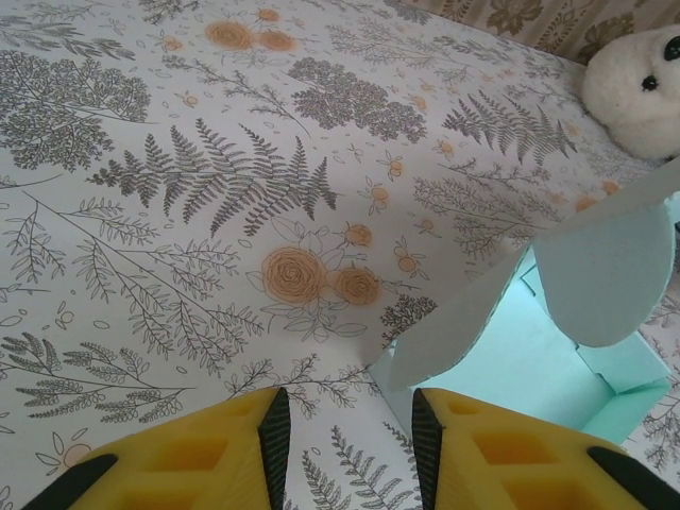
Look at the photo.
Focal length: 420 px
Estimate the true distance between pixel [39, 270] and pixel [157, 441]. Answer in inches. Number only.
7.9
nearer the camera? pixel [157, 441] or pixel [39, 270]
pixel [157, 441]
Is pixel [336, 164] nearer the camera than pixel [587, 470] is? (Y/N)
N.
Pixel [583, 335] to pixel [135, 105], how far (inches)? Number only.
12.0
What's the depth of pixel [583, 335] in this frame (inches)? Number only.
4.4
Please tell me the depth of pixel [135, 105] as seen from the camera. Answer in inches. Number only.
11.4
